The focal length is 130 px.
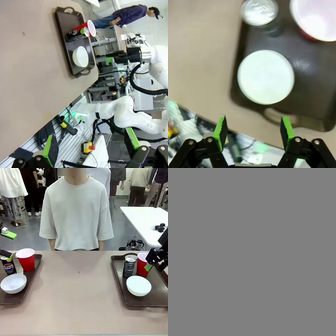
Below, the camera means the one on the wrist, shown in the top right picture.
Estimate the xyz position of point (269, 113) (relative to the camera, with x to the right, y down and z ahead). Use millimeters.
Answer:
(44, 76, 318)

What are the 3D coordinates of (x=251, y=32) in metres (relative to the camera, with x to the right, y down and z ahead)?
(-0.002, -0.128, 0.301)

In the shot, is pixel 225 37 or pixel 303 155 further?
pixel 225 37

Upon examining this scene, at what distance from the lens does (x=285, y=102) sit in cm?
31.2

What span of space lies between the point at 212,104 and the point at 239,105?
11.0 centimetres

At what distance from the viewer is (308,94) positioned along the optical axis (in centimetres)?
28.9

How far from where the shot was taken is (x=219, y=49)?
0.338m

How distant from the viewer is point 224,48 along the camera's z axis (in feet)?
1.091

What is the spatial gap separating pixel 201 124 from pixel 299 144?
61.8 cm

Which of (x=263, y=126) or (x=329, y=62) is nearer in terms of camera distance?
(x=329, y=62)

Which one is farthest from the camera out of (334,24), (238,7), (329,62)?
(238,7)

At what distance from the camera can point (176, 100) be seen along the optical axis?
0.445 m

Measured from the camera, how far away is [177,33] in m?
0.373

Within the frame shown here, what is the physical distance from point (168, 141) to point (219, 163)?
3.175 feet

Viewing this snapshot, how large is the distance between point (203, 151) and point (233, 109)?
0.272 metres

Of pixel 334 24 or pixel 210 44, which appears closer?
pixel 334 24

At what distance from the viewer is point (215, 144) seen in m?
0.096

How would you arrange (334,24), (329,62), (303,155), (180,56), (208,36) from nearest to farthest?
(303,155)
(334,24)
(329,62)
(208,36)
(180,56)

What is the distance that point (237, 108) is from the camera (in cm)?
35.9

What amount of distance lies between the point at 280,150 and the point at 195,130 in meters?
0.483

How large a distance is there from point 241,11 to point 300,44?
174mm

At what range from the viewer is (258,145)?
520 mm

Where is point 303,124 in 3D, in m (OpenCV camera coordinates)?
(0.130, 0.101, 0.288)
